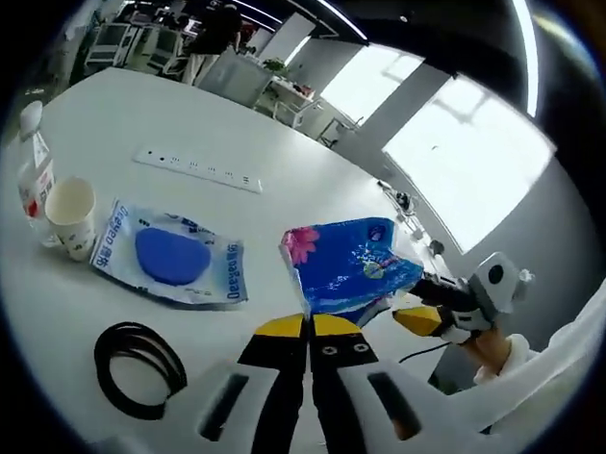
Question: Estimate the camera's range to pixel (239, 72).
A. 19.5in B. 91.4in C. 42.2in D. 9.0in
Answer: C

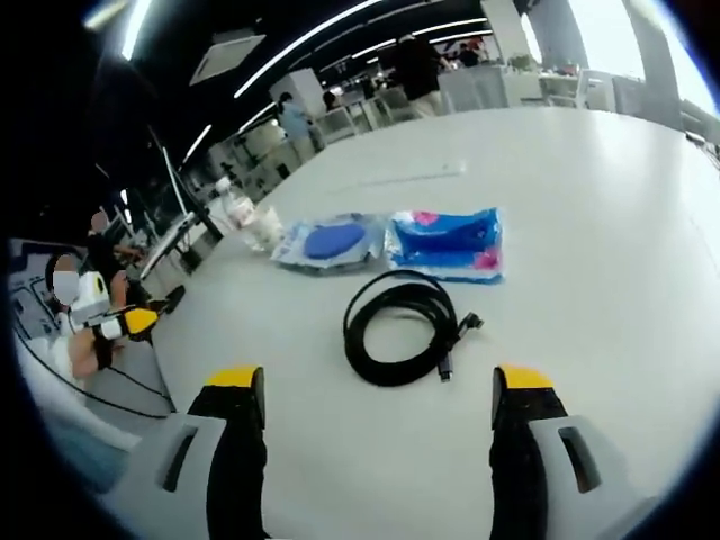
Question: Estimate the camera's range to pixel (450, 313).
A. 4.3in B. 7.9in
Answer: B

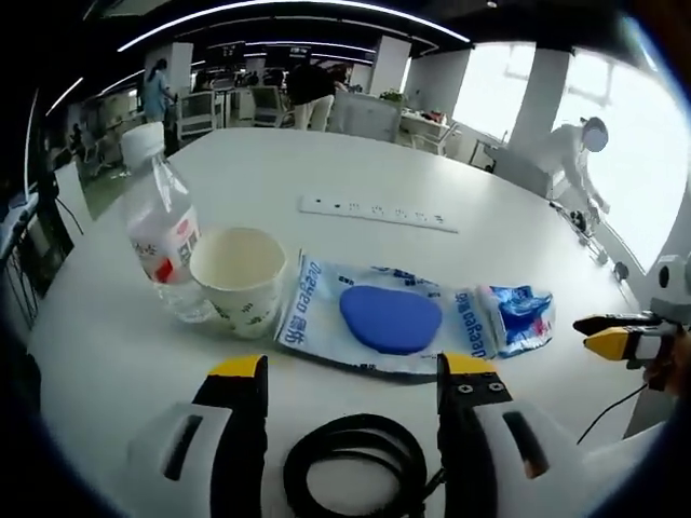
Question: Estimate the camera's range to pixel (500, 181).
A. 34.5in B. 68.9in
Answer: A

